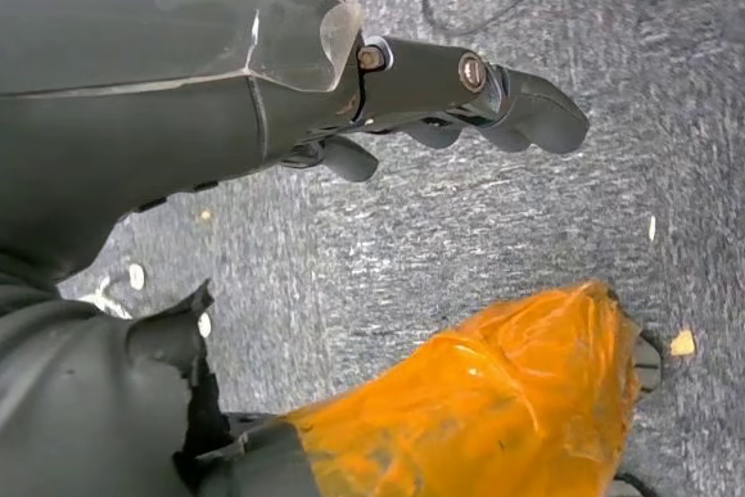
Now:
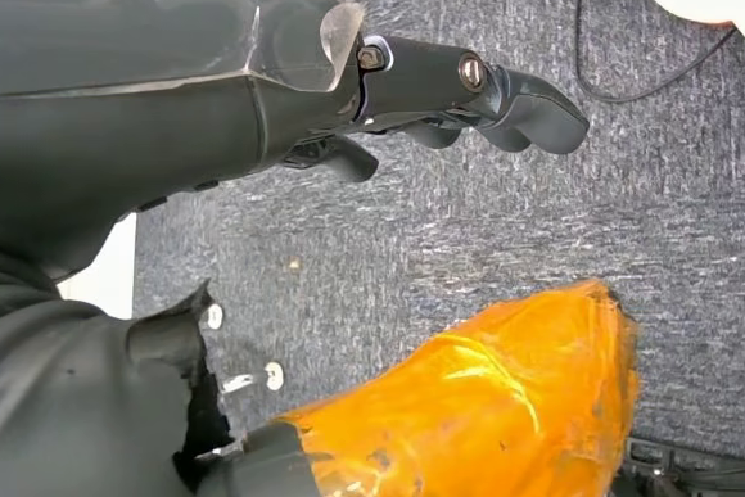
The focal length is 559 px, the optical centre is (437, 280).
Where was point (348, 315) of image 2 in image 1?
[262, 254]
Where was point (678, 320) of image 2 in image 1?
[542, 214]
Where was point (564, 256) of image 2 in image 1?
[443, 171]
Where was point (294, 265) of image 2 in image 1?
[206, 215]
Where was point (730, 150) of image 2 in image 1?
[569, 59]
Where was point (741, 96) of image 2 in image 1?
[574, 9]
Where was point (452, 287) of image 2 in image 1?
[351, 214]
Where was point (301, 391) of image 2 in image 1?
[229, 333]
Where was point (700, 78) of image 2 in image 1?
out of view
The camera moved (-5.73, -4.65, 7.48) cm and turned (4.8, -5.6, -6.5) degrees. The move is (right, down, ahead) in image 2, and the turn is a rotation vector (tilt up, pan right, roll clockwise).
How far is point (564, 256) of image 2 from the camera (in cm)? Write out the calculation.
In image 1: (443, 171)
Lens distortion: small
Corrected for the turn = (443, 171) rotated by (-4.8, 5.6, 6.5) degrees = (507, 223)
Parallax in x = 507 − 564 = -57 px
Pixels from centre = 507 − 437 = 70 px
Depth = (focal length × move right − pixels from centre × move ahead) / parallax = (559 × (-5.73) − 70 × 7.48) / (-57) = (-3203.07 − 523.6) / (-57) = -3726.67 / (-57) = 65.4 cm
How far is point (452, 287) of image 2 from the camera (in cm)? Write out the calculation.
In image 1: (351, 214)
Lens distortion: small
Corrected for the turn = (351, 214) rotated by (-4.8, 5.6, 6.5) degrees = (412, 255)
Parallax in x = 412 − 452 = -40 px
Pixels from centre = 412 − 437 = -25 px
Depth = (focal length × move right − pixels from centre × move ahead) / parallax = (559 × (-5.73) − (-25) × 7.48) / (-40) = (-3203.07 − (-187)) / (-40) = -3016.07 / (-40) = 75.4 cm
